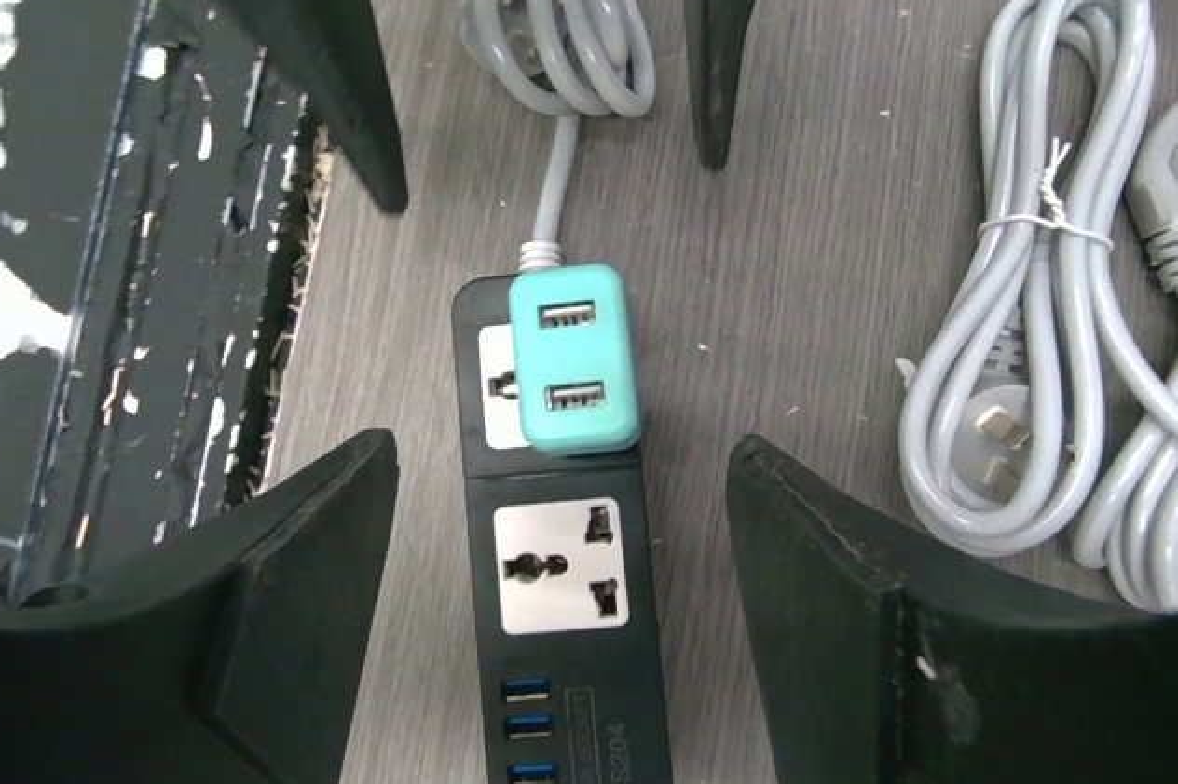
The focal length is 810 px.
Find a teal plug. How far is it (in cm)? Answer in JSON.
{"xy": [567, 300], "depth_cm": 17.6}
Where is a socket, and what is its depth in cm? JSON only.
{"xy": [573, 598], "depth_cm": 21.4}
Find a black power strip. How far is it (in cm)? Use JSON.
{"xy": [556, 509], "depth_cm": 21.6}
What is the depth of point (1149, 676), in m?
0.044
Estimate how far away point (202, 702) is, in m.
0.073
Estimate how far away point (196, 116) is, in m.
0.263
